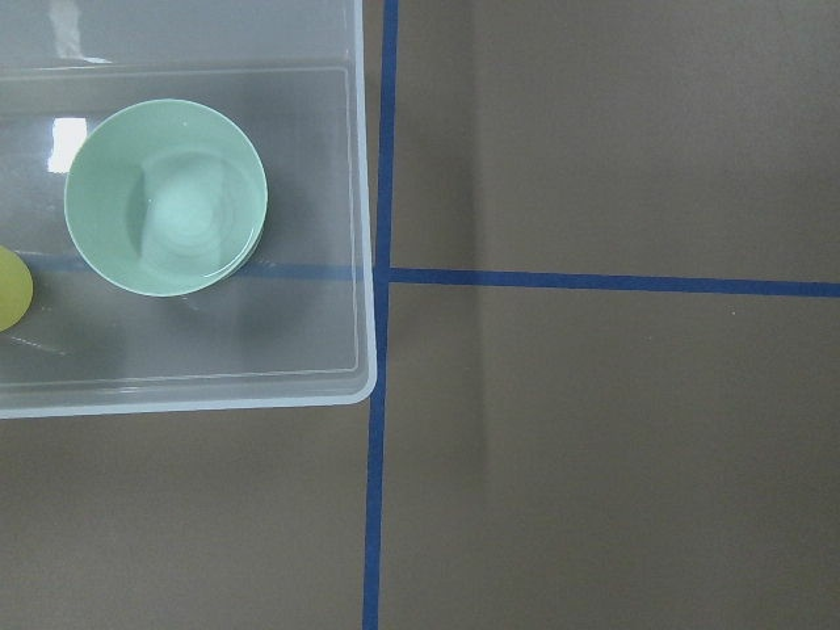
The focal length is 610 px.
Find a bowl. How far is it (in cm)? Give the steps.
Pixel: (167, 190)
Edge pixels: (166, 100), (166, 295)
Size in pixels = 295 − 100 = 195 px
Physical size ≈ 11.8 cm
Distance = focal length × physical size / size in pixels = 610 × 11.8 / 195 = 36.9 cm
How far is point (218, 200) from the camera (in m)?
0.405
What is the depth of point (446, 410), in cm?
40.2
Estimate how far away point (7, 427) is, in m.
0.390
